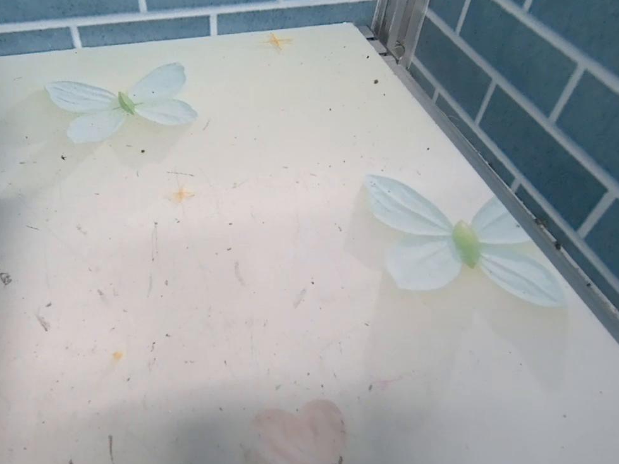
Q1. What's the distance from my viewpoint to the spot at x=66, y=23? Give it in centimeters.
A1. It's roughly 35.8 centimeters from the lens.

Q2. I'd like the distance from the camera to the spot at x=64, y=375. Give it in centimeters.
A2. Depth: 16.3 centimeters.

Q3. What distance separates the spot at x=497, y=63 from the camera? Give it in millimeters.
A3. About 377 millimeters from the camera.

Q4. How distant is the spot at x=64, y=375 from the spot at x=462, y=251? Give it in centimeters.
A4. Straight line: 20.8 centimeters.

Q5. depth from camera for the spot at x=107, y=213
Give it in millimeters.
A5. 229 millimeters.

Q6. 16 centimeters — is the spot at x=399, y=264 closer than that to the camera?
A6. no

